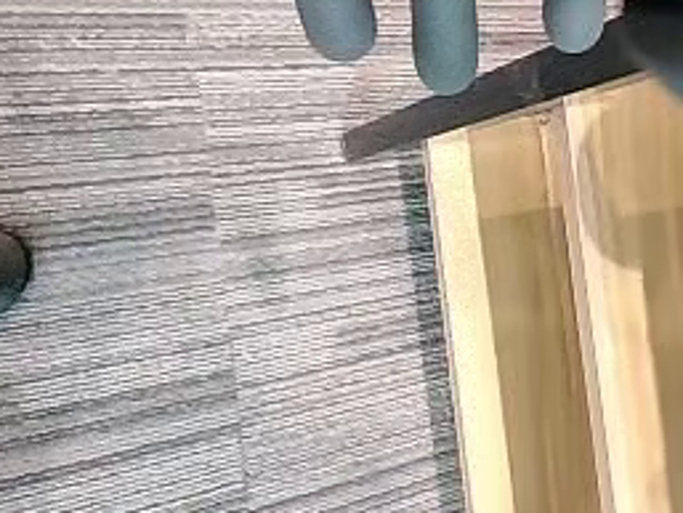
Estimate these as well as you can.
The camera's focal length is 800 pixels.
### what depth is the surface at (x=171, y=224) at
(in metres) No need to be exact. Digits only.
0.55

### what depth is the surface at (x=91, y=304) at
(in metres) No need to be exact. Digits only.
0.54

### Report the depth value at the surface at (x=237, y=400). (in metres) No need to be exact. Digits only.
0.57

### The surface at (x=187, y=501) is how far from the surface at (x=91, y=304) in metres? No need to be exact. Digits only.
0.14

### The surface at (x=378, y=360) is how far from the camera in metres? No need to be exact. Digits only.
0.60

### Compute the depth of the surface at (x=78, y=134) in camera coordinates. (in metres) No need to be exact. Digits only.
0.53

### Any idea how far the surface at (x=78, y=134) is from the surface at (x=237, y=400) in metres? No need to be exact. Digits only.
0.20

